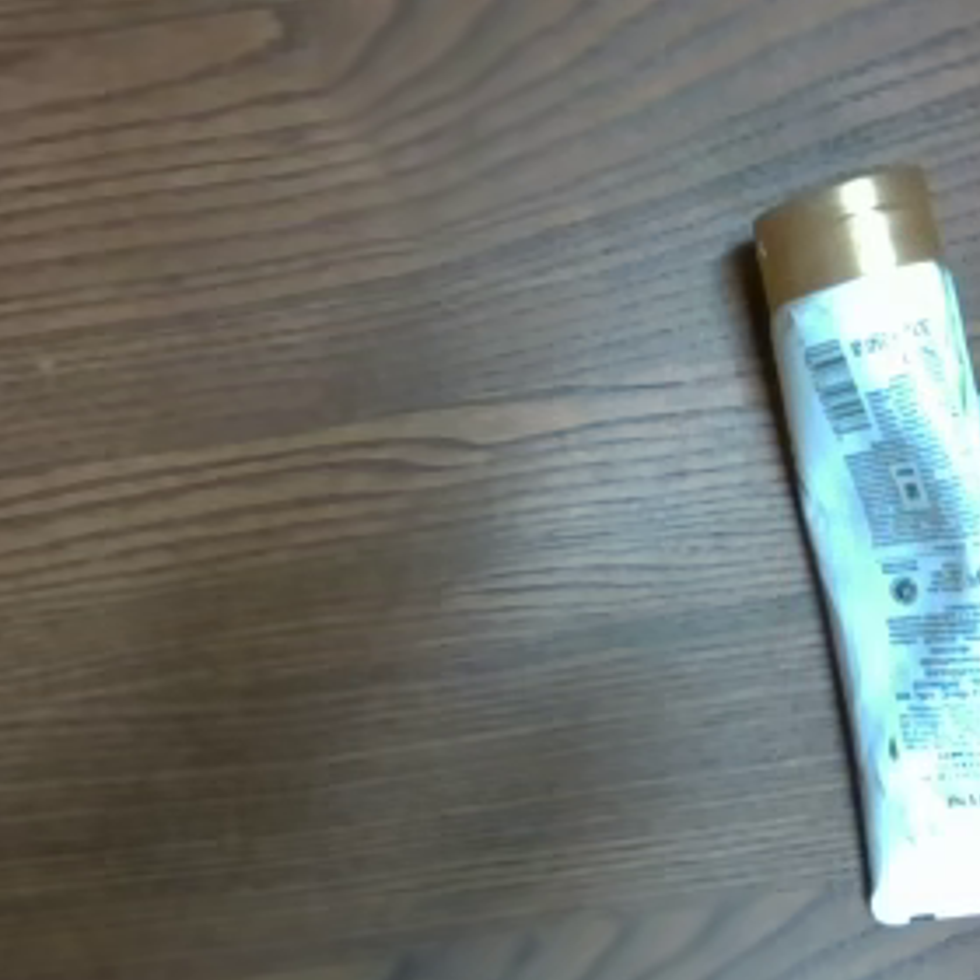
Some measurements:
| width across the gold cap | 0.9 inches |
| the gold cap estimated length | 1.8 inches |
